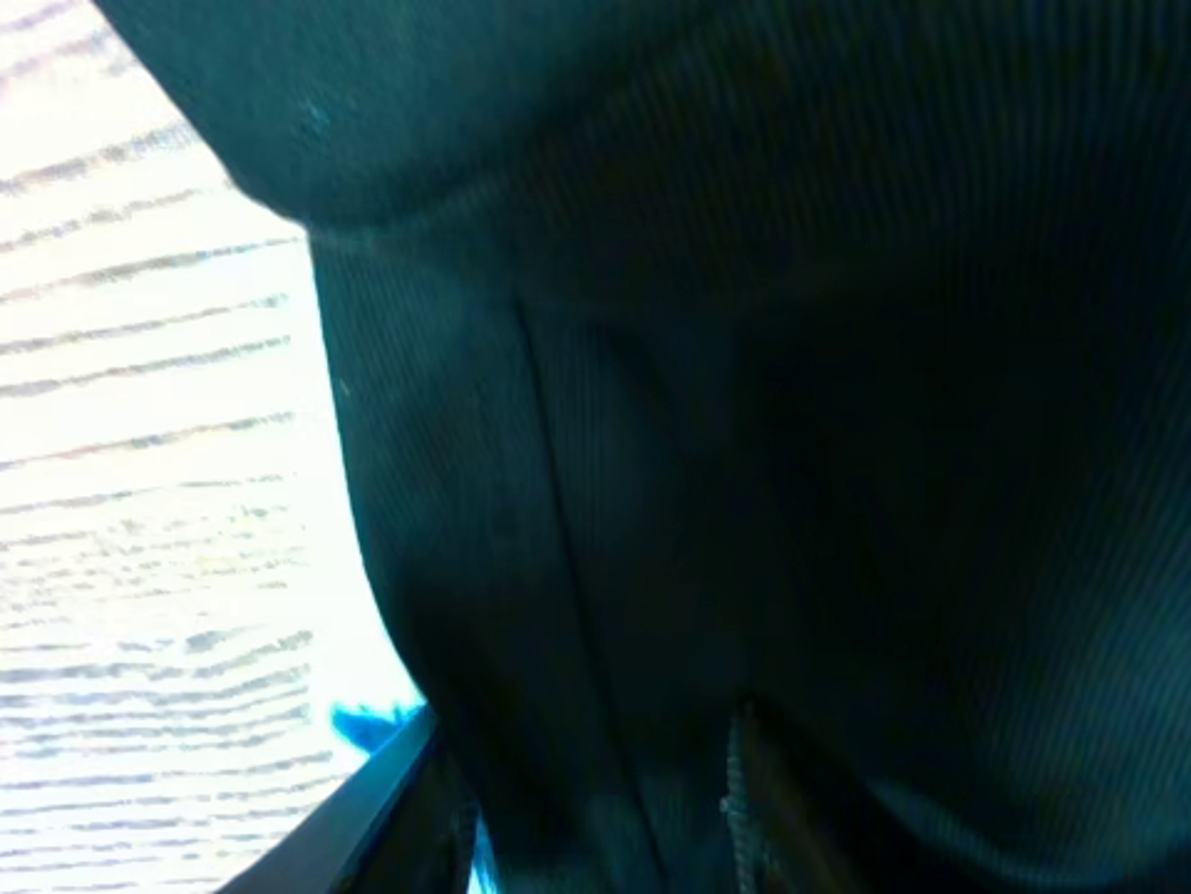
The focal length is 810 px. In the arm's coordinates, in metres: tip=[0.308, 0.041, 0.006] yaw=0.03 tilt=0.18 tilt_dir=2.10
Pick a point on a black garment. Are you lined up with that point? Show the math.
Black garment: at (864, 301)
Spot straight below the gripper: (607, 687)
Offset right in the image ≈ 0.028 m
Offset up in the image ≈ 0.051 m
Image right, in the arm's axes = (cos(yaw), sin(yaw)) = (cos(0.03), sin(0.03)) = (1.000, 0.030)
Image up, in the arm's axes = (-sin(yaw), cos(yaw)) = (-0.030, 1.000)
Move = offset right × image right + offset up × image up = 0.028 × (1.000, 0.030) + 0.051 × (-0.030, 1.000) = (0.026, 0.052) m
Goal = tip + move = (0.308, 0.041) + (0.026, 0.052) = (0.334, 0.093) m
Length of the move = √(0.026² + 0.052²) = 0.058 m
Lined up (within 0.02 m)? 0.058 ≥ 0.02, so no
